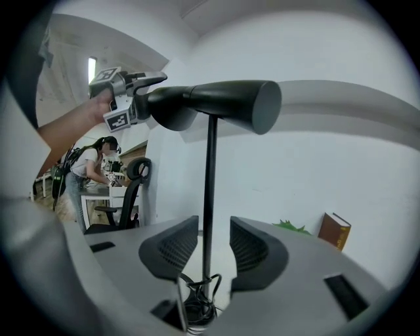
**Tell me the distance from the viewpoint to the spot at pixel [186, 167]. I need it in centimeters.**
Approx. 73.2 centimeters

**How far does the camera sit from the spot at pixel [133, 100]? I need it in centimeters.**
Approx. 17.7 centimeters

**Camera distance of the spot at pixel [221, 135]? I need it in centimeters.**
Approx. 58.8 centimeters

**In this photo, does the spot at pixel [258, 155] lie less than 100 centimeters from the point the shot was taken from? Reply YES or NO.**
YES

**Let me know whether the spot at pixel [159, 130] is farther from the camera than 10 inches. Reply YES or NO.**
YES

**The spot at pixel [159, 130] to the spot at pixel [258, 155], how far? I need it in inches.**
Approx. 29.7 inches

